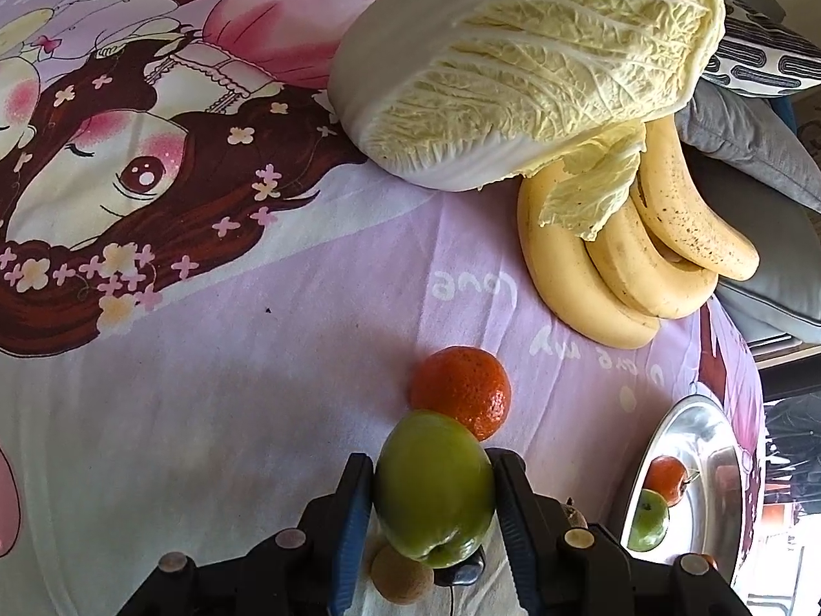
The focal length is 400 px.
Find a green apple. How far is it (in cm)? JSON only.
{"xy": [433, 477], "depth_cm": 10.3}
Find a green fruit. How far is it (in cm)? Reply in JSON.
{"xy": [652, 512], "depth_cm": 18.7}
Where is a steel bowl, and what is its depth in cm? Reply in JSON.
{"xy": [706, 521], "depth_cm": 27.7}
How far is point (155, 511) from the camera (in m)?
0.105
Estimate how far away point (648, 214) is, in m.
0.174
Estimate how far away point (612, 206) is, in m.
0.130
